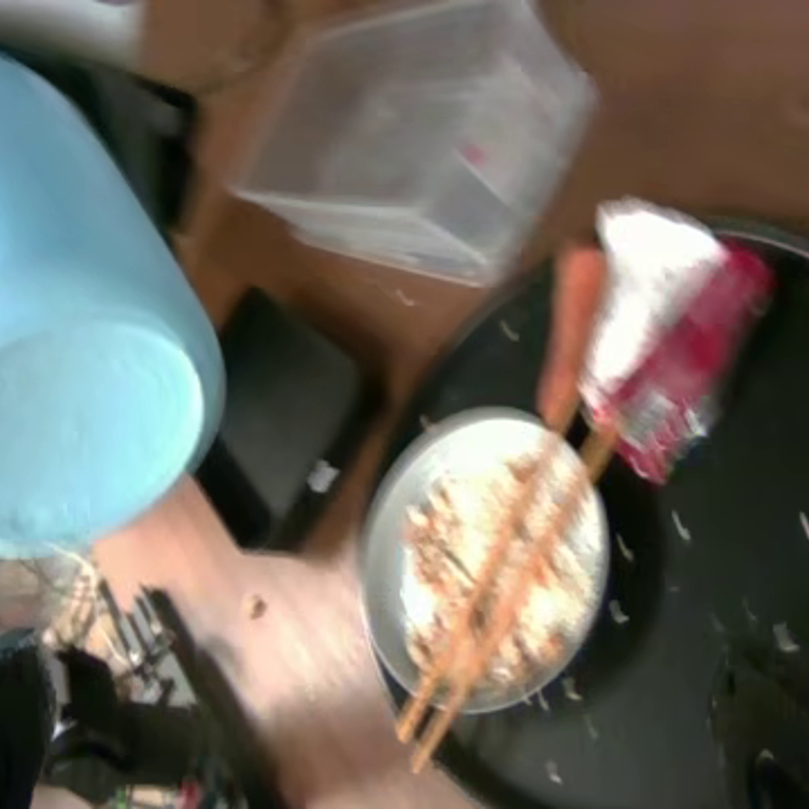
Q: Identify whether the bowl at (484, 437) is left or right of the gripper in the image.
A: right
Q: Could you estimate how far the bowl at (484, 437) is from the camera?
A: 50.4 cm
